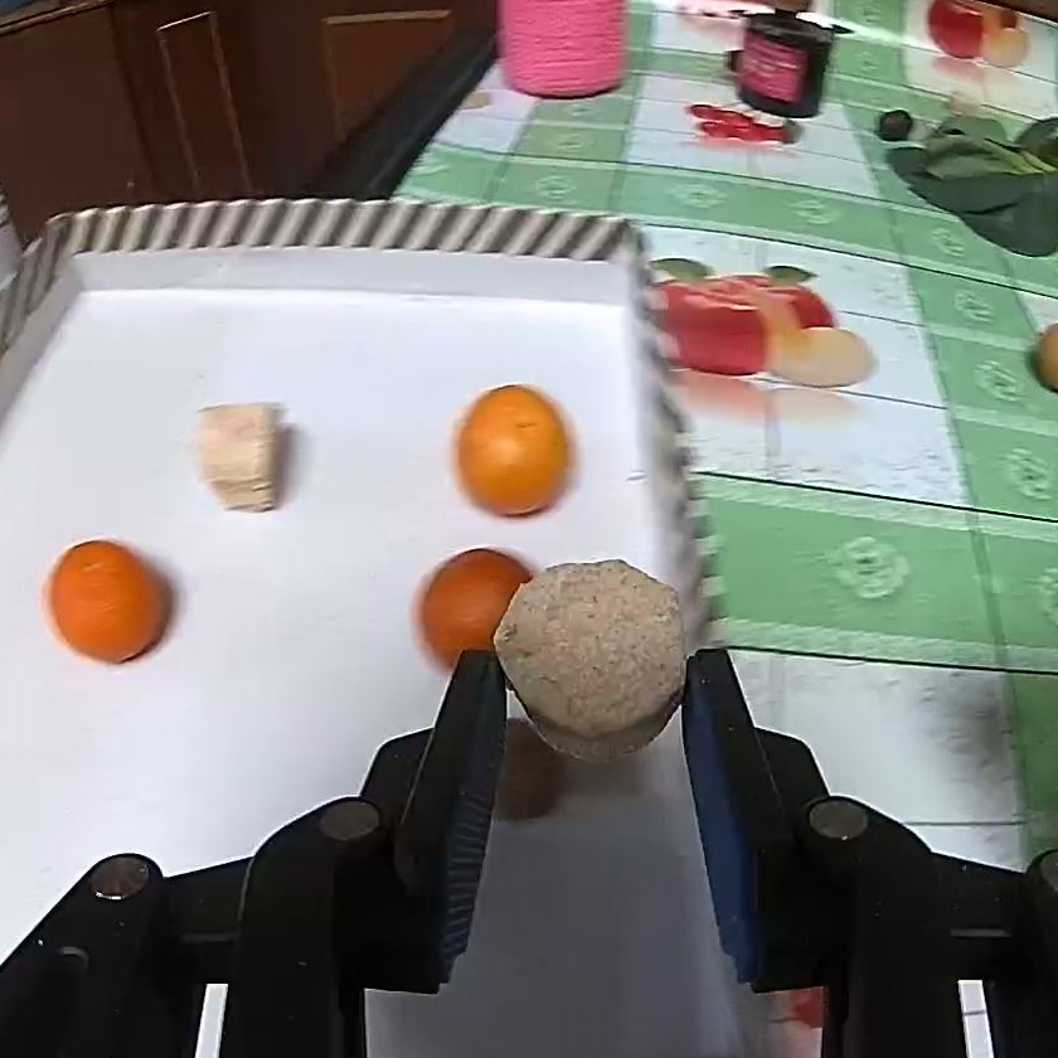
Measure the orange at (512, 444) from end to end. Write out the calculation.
Real size ≈ 3.4 cm
Opposite edges: (512, 386), (512, 515)
Size in pixels = 515 − 386 = 129 px
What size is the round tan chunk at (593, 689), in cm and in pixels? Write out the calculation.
Real size ≈ 3.1 cm
Opposite edges: (581, 563), (601, 759)
Size in pixels = √((601 − 581)² + (759 − 563)²) = 197 px
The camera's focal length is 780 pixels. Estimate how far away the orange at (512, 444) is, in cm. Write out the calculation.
Depth = focal length × real size / size in pixels = 780 × 3.4 / 129 = 20.6 cm
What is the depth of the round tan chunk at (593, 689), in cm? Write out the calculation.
Depth = focal length × real size / size in pixels = 780 × 3.1 / 197 = 12.3 cm
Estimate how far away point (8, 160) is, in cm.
110.6
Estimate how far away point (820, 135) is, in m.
0.413
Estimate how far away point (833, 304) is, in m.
0.298
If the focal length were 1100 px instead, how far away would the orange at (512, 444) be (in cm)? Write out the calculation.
Depth = focal length × real size / size in pixels = 1100 × 3.4 / 129 = 29.0 cm
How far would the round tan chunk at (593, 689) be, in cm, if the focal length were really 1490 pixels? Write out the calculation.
Depth = focal length × real size / size in pixels = 1490 × 3.1 / 197 = 23.4 cm
